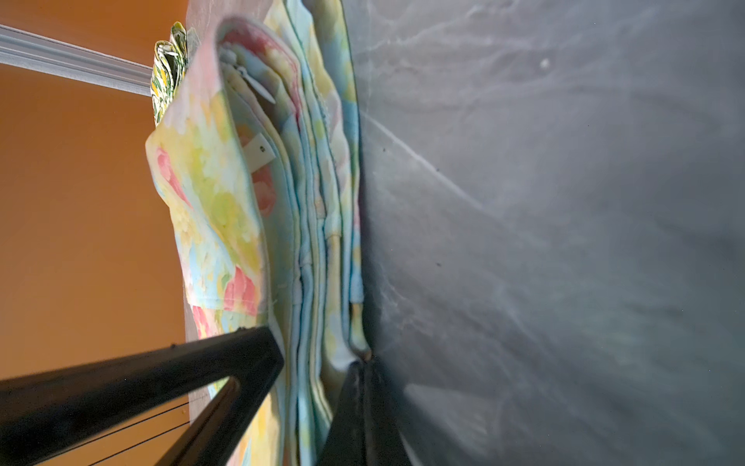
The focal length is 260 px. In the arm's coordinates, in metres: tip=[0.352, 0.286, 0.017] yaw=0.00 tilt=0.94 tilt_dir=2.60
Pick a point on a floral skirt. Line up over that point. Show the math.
Floral skirt: pixel (210, 181)
Going straight down, the gripper lands at: (375, 371)
Gap right in the picture ≈ -0.056 m
Gap up in the picture ≈ 0.068 m
Picture right, in the arm's axes = (cos(yaw), sin(yaw)) = (cos(0.00), sin(0.00)) = (1.000, 0.000)
Picture up, in the arm's axes = (-sin(yaw), cos(yaw)) = (0.000, 1.000)
Move = gap right × picture right + gap up × picture up = -0.056 × (1.000, 0.000) + 0.068 × (0.000, 1.000) = (-0.056, 0.068) m
New position = tip + move = (0.352, 0.286) + (-0.056, 0.068) = (0.296, 0.354) m
Length of the move = √((-0.056)² + 0.068²) = 0.088 m
Lined up already (within 0.02 m)? 0.088 ≥ 0.02, so no
